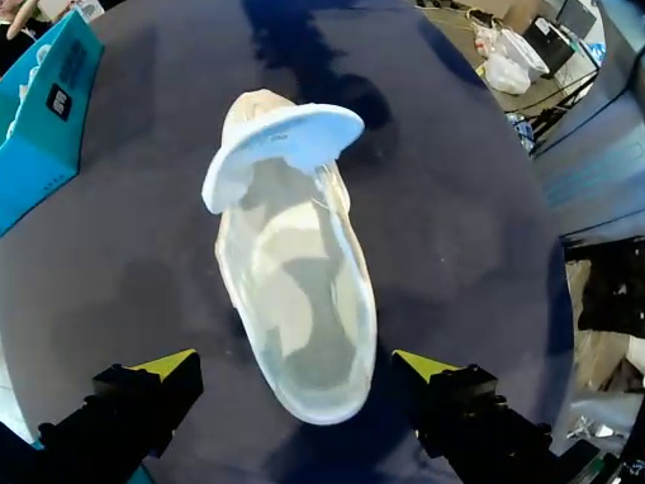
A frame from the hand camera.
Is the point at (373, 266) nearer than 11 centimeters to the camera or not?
No
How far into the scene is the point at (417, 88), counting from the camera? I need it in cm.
30.5 centimeters
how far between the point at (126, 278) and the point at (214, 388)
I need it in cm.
15.5 centimeters
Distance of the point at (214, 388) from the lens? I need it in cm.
22.3 centimeters
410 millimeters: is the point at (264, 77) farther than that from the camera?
No
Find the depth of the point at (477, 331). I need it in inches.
9.9 inches
